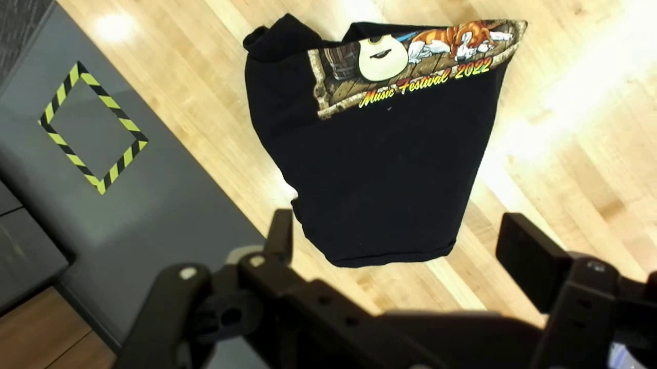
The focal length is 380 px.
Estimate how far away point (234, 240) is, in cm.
171.7
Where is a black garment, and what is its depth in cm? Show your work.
Position in the image: (389, 169)
Opposite edges: (379, 265), (385, 23)
Size in the image = √((385 - 379)² + (265 - 23)²) = 242 px
True size ≈ 31.4 cm
Distance = focal length × true size / size in the image = 380 × 31.4 / 242 = 49.3 cm
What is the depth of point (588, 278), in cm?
11.0
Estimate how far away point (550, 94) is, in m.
0.43
